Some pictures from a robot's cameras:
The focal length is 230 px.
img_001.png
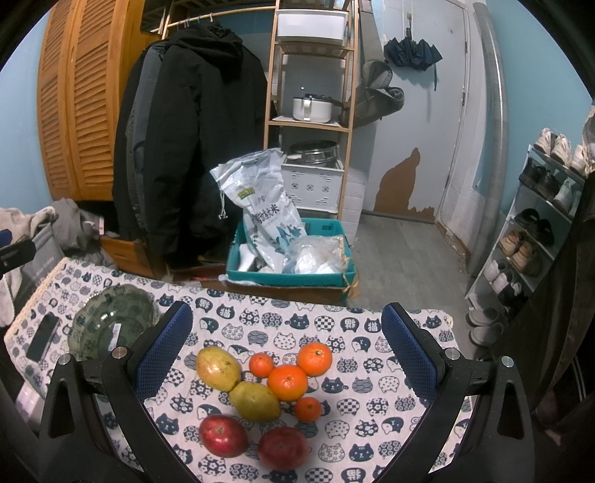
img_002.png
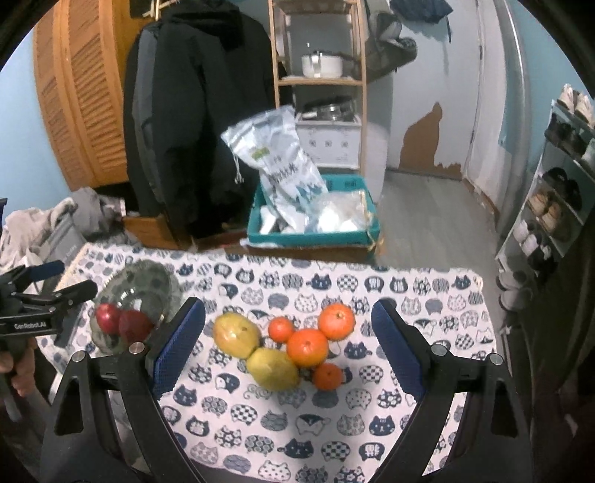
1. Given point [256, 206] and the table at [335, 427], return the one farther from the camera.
point [256, 206]
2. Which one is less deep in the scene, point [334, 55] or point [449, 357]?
point [449, 357]
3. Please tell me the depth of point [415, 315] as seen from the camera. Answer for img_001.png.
around 0.442 meters
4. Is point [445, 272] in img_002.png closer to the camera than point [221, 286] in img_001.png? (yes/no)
yes
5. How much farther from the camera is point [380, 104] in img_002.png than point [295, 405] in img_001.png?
0.559 meters
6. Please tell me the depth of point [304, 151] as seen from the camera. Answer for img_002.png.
around 0.742 meters
